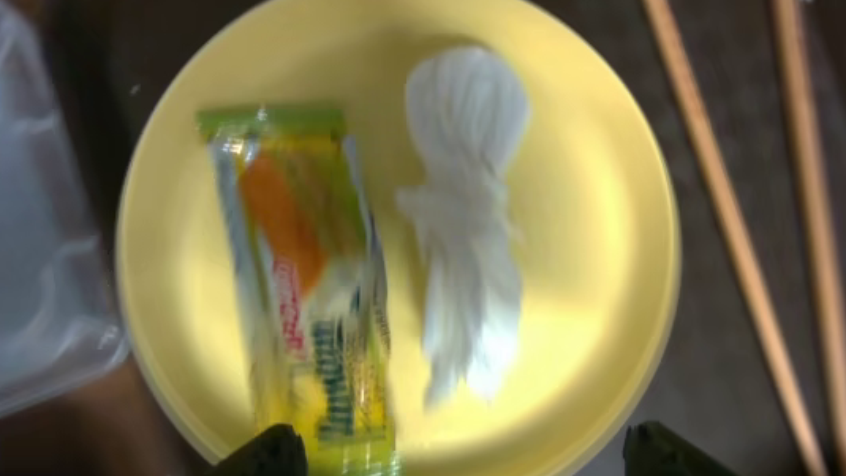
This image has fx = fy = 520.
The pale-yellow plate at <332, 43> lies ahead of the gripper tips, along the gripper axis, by 0.13 m.
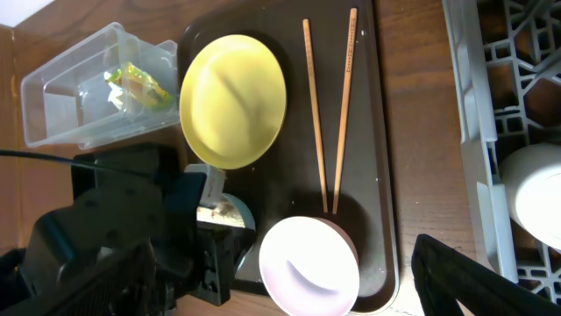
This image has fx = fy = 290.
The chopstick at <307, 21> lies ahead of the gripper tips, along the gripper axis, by 0.32 m.
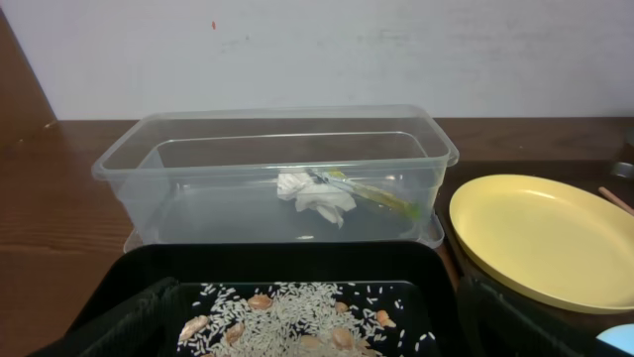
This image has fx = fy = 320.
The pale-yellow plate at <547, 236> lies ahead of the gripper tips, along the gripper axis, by 0.20 m.
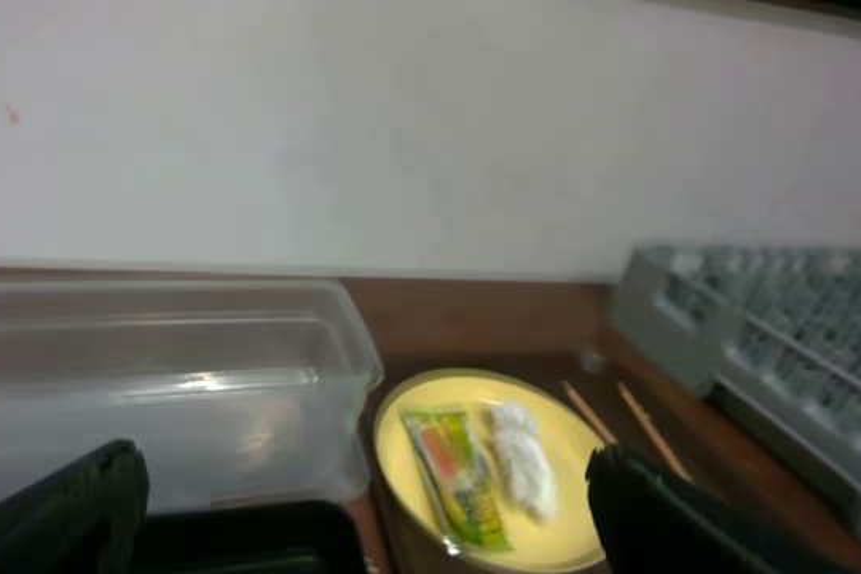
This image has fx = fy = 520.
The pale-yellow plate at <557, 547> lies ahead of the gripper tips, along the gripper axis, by 0.16 m.
